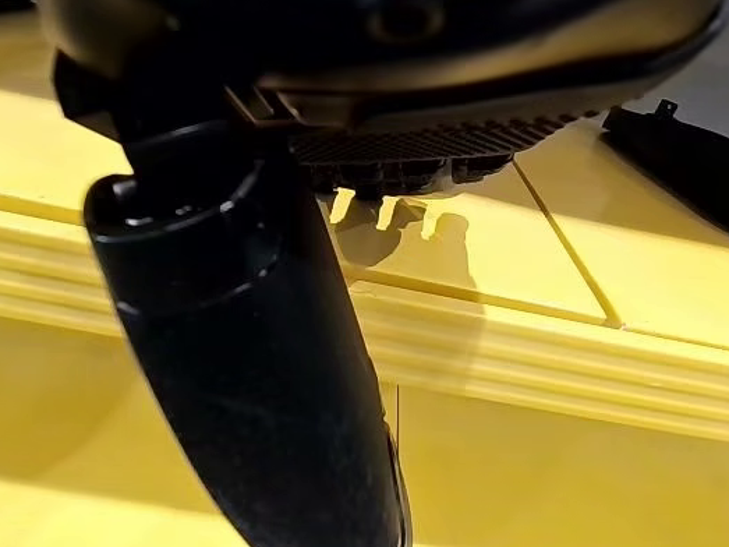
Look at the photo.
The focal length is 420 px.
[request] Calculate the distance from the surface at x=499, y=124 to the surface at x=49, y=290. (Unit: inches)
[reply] 6.4
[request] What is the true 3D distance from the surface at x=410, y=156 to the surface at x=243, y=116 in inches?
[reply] 1.3
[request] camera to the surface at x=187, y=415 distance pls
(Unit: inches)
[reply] 2.9
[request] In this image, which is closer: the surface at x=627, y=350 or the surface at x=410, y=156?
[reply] surface at x=410, y=156
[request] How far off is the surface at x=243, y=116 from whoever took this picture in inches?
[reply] 2.4
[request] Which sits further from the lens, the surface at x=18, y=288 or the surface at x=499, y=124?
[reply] surface at x=18, y=288
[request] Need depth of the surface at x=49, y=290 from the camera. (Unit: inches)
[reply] 6.0
